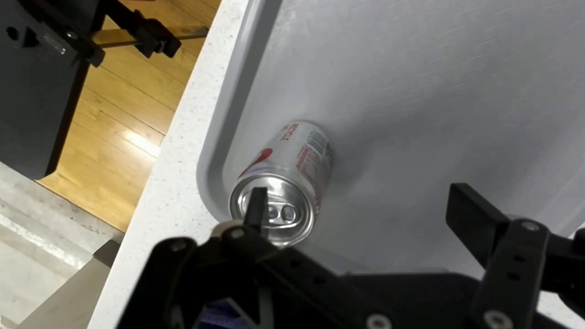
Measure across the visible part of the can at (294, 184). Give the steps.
Physical span ≈ 5.1 cm
Endpoints: (254, 159), (321, 201)
Apparent span = √((321 - 254)² + (201 - 159)²) = 79 px
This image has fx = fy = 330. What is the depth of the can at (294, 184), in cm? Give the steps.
Depth = focal length × physical span / apparent span = 330 × 5.1 / 79 = 21.3 cm
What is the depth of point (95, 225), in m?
1.614
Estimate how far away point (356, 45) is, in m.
0.256
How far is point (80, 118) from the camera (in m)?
1.389
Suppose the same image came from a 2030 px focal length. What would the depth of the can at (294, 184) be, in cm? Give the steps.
Depth = focal length × physical span / apparent span = 2030 × 5.1 / 79 = 131.1 cm
